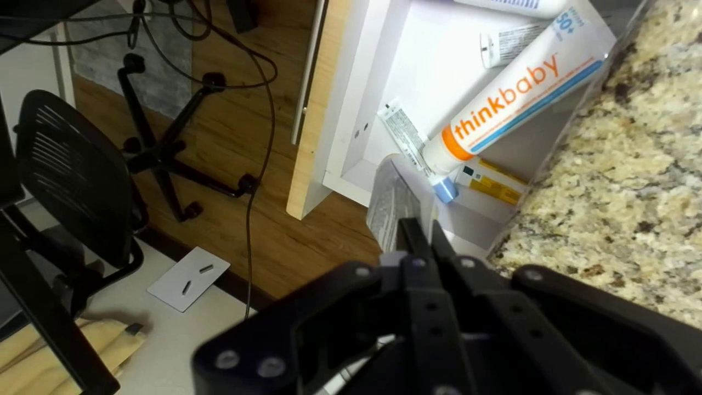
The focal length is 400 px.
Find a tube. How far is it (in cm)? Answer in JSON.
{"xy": [554, 66], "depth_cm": 27.7}
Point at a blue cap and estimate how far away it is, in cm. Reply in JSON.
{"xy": [445, 188], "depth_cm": 38.2}
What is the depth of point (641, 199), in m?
0.22
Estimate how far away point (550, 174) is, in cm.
23.6
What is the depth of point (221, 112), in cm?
147.5
